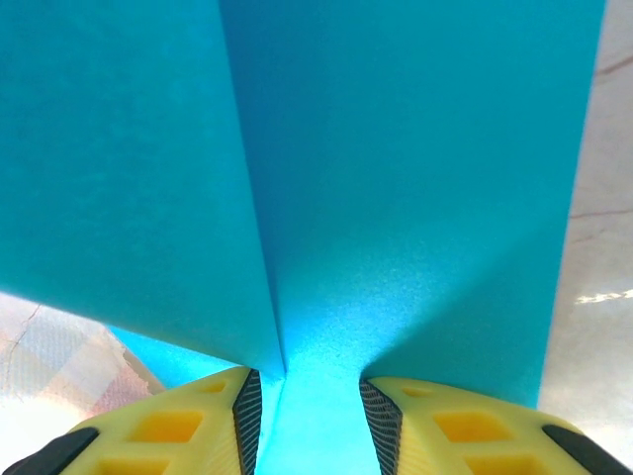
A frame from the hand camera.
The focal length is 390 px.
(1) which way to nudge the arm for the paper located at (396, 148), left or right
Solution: Right.
